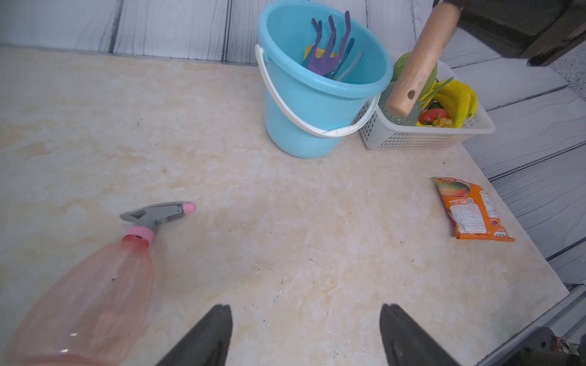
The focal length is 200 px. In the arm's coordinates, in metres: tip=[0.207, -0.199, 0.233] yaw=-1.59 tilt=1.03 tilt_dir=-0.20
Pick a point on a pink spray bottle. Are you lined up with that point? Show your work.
Pink spray bottle: pixel (82, 325)
Where the gripper would land if lowered straight down: (253, 319)
Offset right in the picture ≈ -0.153 m
Offset up in the picture ≈ -0.006 m
Picture right, in the arm's axes = (cos(yaw), sin(yaw)) = (cos(-1.59), sin(-1.59)) = (-0.019, -1.000)
Picture up, in the arm's axes = (-sin(yaw), cos(yaw)) = (1.000, -0.019)
Move = offset right × picture right + offset up × picture up = -0.153 × (-0.019, -1.000) + (-0.006) × (1.000, -0.019) = (-0.003, 0.153) m
Goal = tip + move = (0.207, -0.199) + (-0.003, 0.153) = (0.204, -0.046) m
Length of the move = √((-0.003)² + 0.153²) = 0.153 m
Lined up (within 0.02 m)? 0.153 ≥ 0.02, so no
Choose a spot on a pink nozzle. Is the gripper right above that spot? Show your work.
Pink nozzle: pixel (188, 206)
Where the gripper would land if lowered straight down: (253, 319)
Offset right in the picture ≈ -0.113 m
Offset up in the picture ≈ 0.137 m
Picture right, in the arm's axes = (cos(yaw), sin(yaw)) = (cos(-1.59), sin(-1.59)) = (-0.019, -1.000)
Picture up, in the arm's axes = (-sin(yaw), cos(yaw)) = (1.000, -0.019)
Move = offset right × picture right + offset up × picture up = -0.113 × (-0.019, -1.000) + 0.137 × (1.000, -0.019) = (0.139, 0.110) m
Goal = tip + move = (0.207, -0.199) + (0.139, 0.110) = (0.346, -0.089) m
Length of the move = √(0.139² + 0.110²) = 0.177 m
Lined up (within 0.02 m)? 0.177 ≥ 0.02, so no
